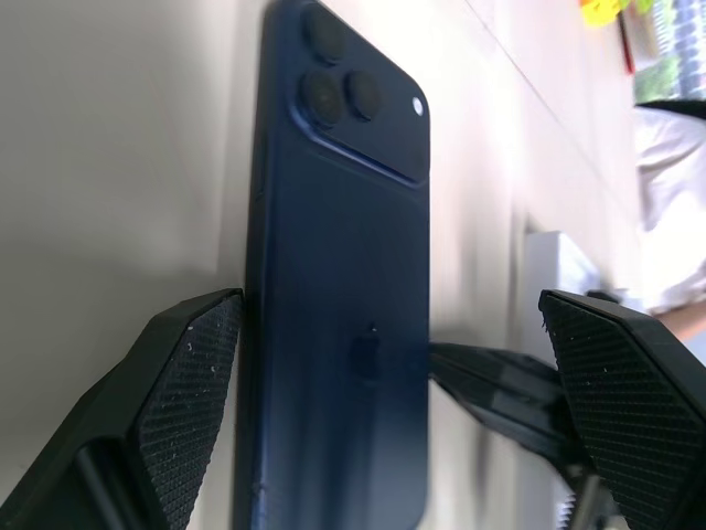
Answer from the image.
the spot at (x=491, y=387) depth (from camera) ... 15.3cm
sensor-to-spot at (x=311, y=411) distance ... 10.9cm
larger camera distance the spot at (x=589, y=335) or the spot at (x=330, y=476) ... the spot at (x=330, y=476)
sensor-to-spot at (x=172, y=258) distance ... 9.6cm
